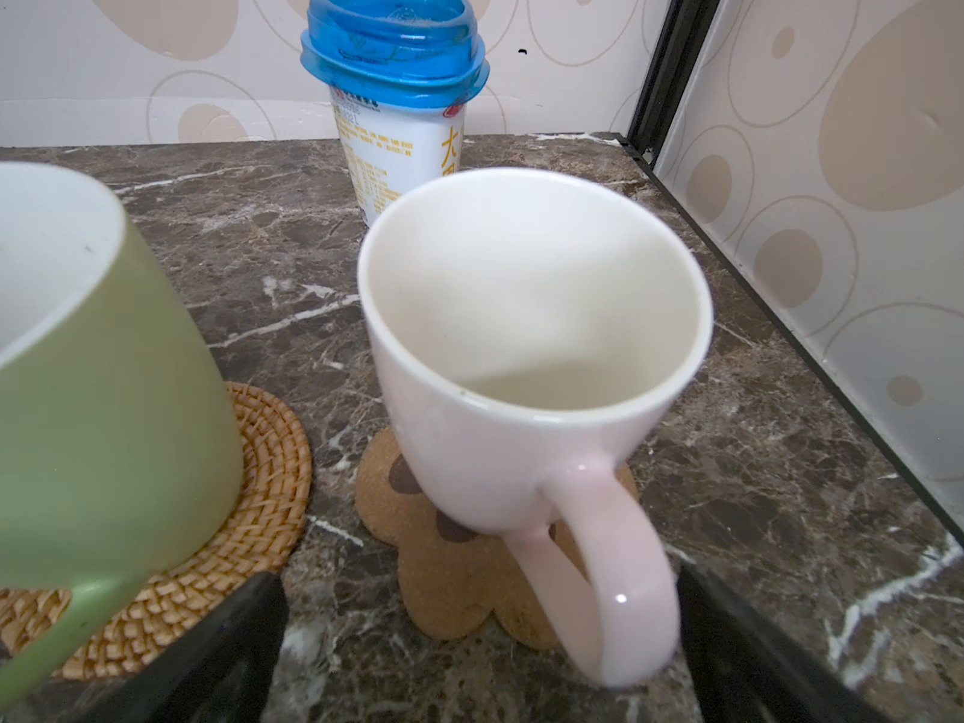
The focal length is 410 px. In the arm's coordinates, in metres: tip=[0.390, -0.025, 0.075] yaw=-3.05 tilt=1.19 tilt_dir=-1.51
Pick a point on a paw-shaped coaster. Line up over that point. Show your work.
Paw-shaped coaster: pixel (453, 588)
Where the gripper would land: (470, 641)
Offset right in the picture ≈ -0.007 m
Offset up in the picture ≈ 0.015 m
Picture right, in the arm's axes = (cos(yaw), sin(yaw)) = (cos(-3.05), sin(-3.05)) = (-0.996, -0.091)
Picture up, in the arm's axes = (-sin(yaw), cos(yaw)) = (0.091, -0.996)
Move = offset right × picture right + offset up × picture up = -0.007 × (-0.996, -0.091) + 0.015 × (0.091, -0.996) = (0.008, -0.014) m
Goal = tip + move = (0.390, -0.025) + (0.008, -0.014) = (0.398, -0.039) m
Distance to move = √(0.008² + (-0.014)²) = 0.016 m
Lined up already (within 0.02 m)? 0.016 < 0.02, so yes
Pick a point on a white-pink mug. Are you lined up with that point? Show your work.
White-pink mug: pixel (467, 450)
Where the gripper would land: (470, 641)
Offset right in the picture ≈ -0.006 m
Offset up in the picture ≈ 0.017 m
Picture right, in the arm's axes = (cos(yaw), sin(yaw)) = (cos(-3.05), sin(-3.05)) = (-0.996, -0.091)
Picture up, in the arm's axes = (-sin(yaw), cos(yaw)) = (0.091, -0.996)
Move = offset right × picture right + offset up × picture up = -0.006 × (-0.996, -0.091) + 0.017 × (0.091, -0.996) = (0.008, -0.016) m
Goal = tip + move = (0.390, -0.025) + (0.008, -0.016) = (0.398, -0.041) m
Distance to move = √(0.008² + (-0.016)²) = 0.018 m
Lined up (within 0.02 m)? 0.018 < 0.02, so yes
